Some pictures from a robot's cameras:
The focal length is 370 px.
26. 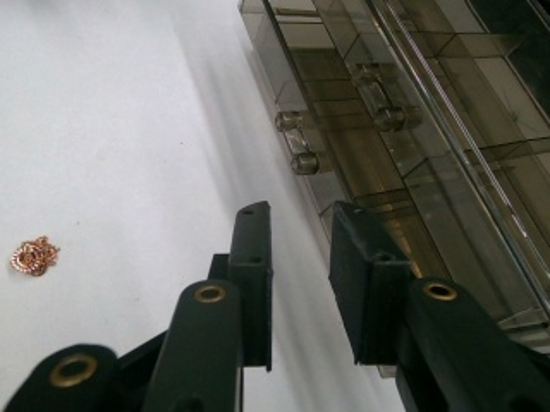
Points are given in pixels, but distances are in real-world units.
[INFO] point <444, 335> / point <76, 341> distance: 16 centimeters
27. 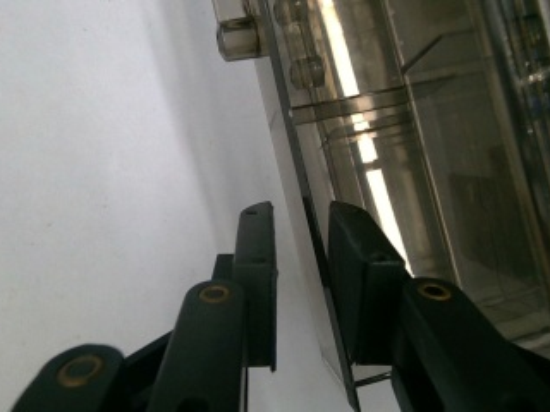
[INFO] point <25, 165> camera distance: 15 centimeters
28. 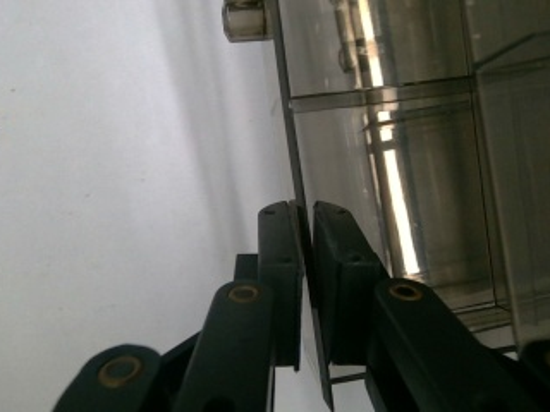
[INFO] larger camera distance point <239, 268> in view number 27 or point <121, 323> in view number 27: point <121, 323> in view number 27
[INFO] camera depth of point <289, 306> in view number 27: 16 centimeters
